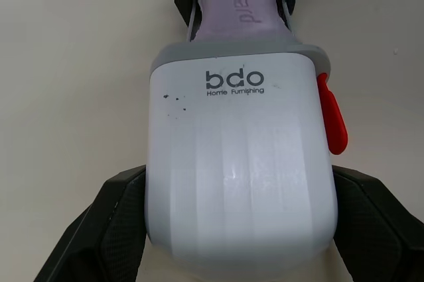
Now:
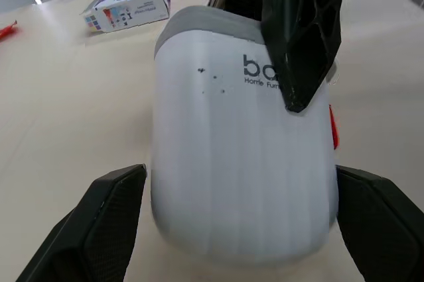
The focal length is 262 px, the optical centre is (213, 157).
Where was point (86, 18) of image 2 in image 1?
out of view
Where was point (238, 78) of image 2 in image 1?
moved
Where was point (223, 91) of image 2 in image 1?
moved
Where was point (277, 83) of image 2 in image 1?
moved
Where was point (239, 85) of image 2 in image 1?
moved
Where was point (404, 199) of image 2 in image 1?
on the gripper
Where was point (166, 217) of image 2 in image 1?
moved
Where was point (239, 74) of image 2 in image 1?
moved
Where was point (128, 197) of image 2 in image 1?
on the gripper
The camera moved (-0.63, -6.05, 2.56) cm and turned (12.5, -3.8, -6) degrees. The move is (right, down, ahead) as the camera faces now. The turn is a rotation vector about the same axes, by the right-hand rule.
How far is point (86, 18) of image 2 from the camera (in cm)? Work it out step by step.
In image 1: out of view, so can't triangulate
Depth ≈ 35.9 cm
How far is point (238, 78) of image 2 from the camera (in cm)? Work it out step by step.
In image 1: it moved, so can't triangulate
Depth ≈ 8.4 cm
